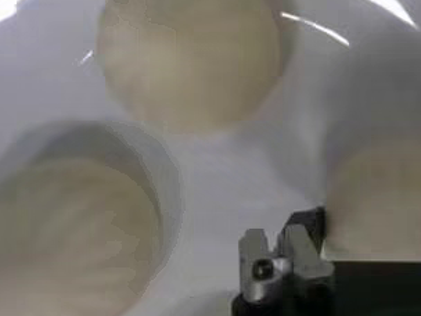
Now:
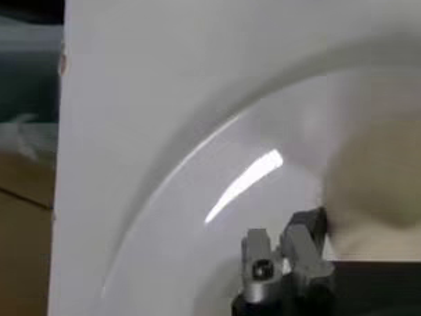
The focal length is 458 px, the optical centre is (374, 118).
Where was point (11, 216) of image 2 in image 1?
out of view
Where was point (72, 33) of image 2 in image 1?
out of view
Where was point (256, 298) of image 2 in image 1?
on the gripper
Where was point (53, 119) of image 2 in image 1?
out of view
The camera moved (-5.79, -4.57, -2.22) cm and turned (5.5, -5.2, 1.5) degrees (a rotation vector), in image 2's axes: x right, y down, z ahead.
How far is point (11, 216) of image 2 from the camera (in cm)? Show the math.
Match in image 1: out of view, so can't triangulate
Estimated depth ≈ 95.1 cm
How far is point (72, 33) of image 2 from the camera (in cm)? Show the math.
Match in image 1: out of view, so can't triangulate
Estimated depth ≈ 27.3 cm
